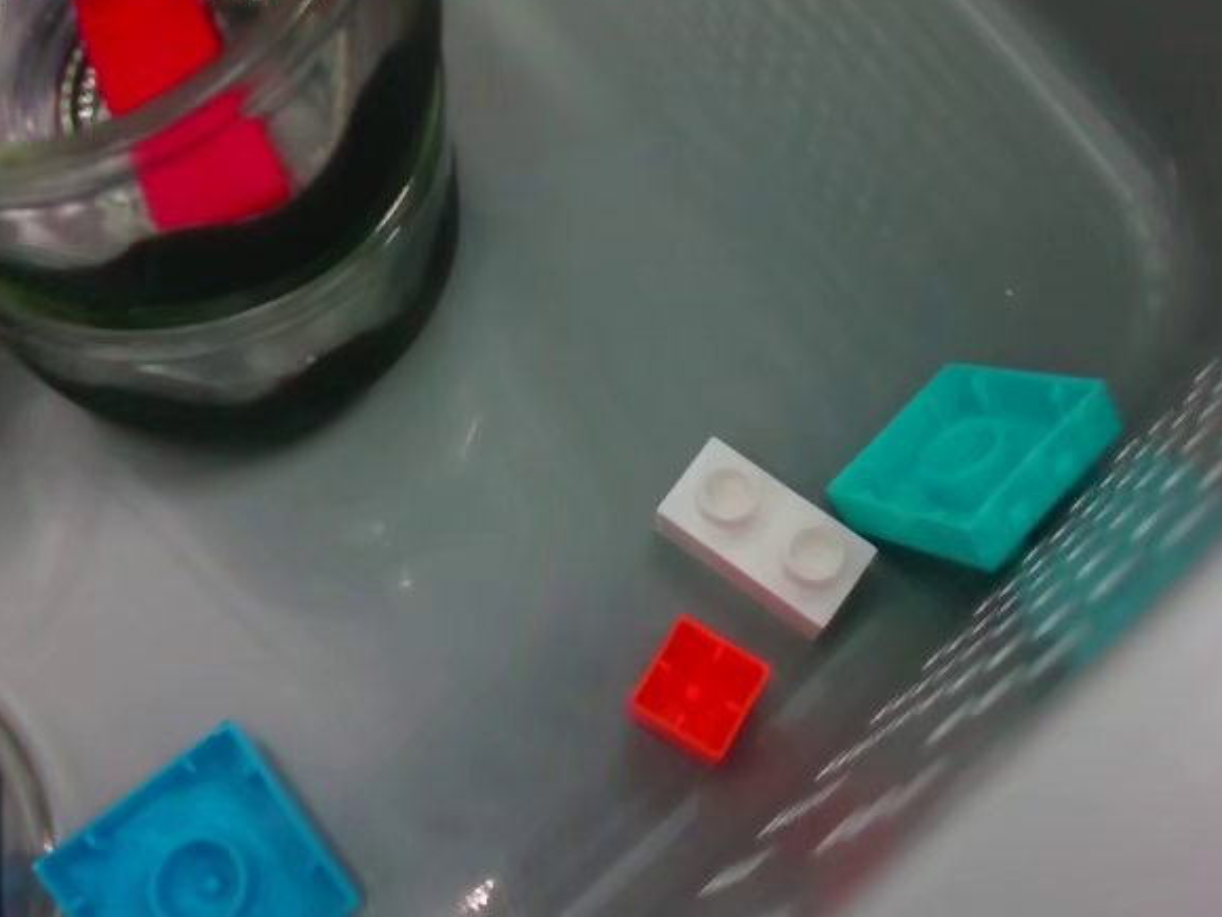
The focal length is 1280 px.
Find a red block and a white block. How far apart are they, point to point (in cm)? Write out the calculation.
Red block: pixel (702, 688), depth ≈ 19.4 cm
White block: pixel (730, 515), depth ≈ 20.1 cm
Difference across the image ≈ 2.6 cm
Depth difference = 20.1 − 19.4 = 0.7 cm
Distance = √(difference across the image² + depth difference²) = √(2.6² + 0.7²) = 2.7 cm
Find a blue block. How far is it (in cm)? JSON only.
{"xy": [205, 880], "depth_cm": 18.7}
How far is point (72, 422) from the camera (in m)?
0.212
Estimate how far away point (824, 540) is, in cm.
20.1
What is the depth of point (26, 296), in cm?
16.1
